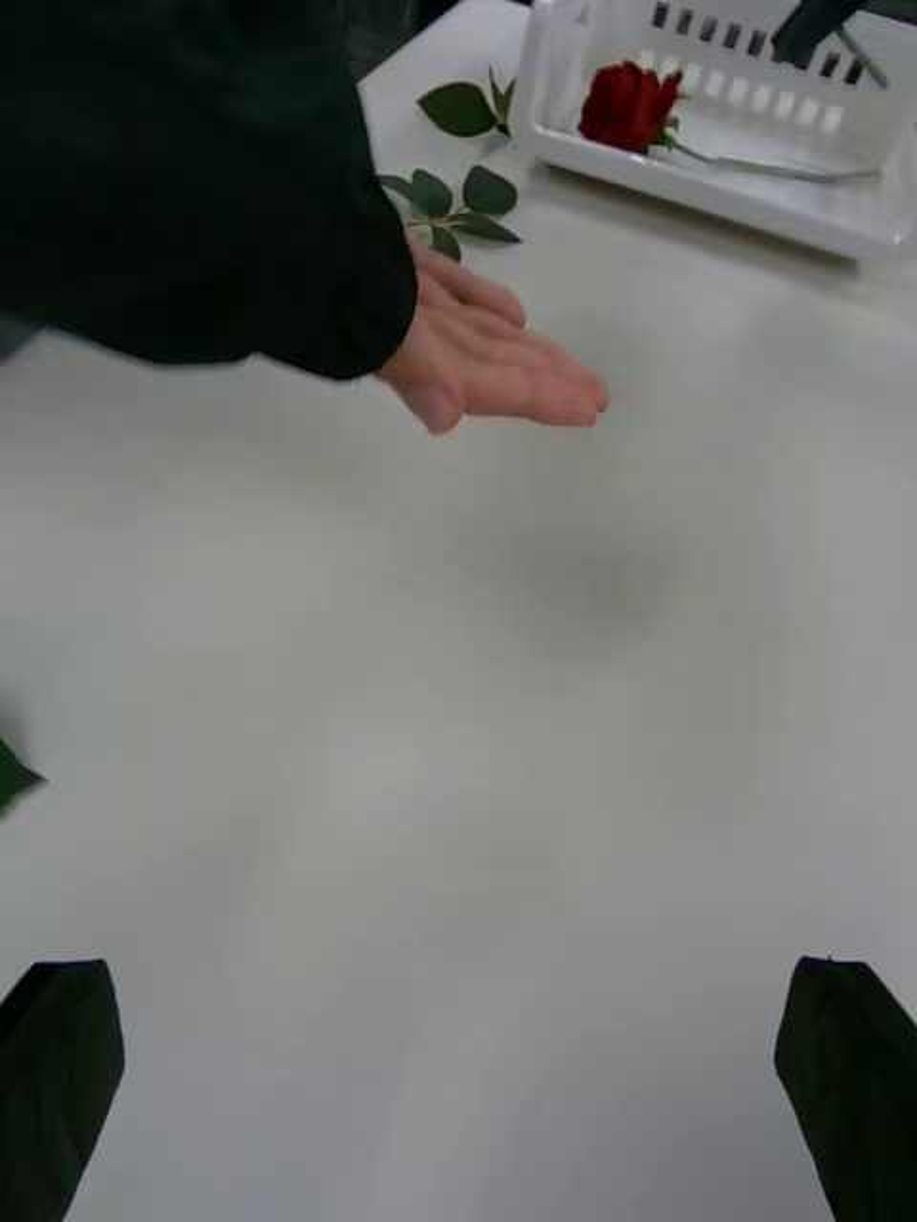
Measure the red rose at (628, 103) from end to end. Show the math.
Physical span ≈ 6.8 cm
Opposite edges: (591, 93), (666, 115)
Apparent span = sqrt((666 - 591)^2 + (115 - 93)^2) = 78 px
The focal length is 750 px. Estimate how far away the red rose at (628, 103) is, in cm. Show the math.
Depth = focal length * physical span / apparent span = 750 * 6.8 / 78 = 65.4 cm
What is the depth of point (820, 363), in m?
0.557
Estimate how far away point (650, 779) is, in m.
0.342
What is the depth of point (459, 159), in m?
0.662
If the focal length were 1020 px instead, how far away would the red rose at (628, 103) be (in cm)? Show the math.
Depth = focal length * physical span / apparent span = 1020 * 6.8 / 78 = 88.9 cm
